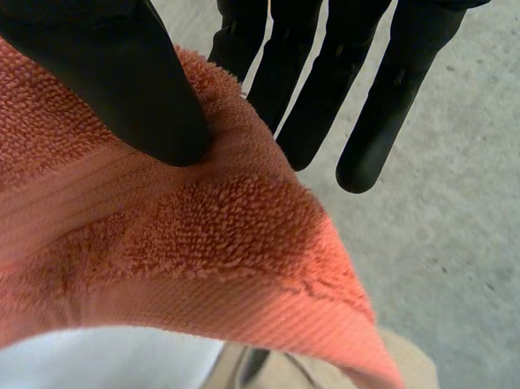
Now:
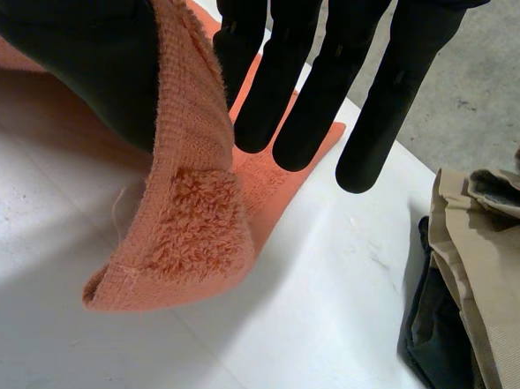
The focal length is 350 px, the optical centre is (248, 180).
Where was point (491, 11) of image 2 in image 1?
[326, 150]
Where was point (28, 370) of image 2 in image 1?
out of view
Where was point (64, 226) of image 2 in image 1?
out of view
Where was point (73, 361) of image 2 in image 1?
out of view
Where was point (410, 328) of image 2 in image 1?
out of view
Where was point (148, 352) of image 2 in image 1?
out of view
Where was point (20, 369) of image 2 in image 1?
out of view
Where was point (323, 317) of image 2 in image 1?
out of view
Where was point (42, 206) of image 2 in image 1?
out of view
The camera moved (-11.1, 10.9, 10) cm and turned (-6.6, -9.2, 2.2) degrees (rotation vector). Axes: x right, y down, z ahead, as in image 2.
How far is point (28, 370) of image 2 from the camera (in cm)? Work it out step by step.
Match in image 1: out of view, so can't triangulate
Depth by eye ≈ 10.4 cm
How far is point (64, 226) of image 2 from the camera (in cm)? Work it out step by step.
Match in image 1: out of view, so can't triangulate
Depth by eye ≈ 13.9 cm
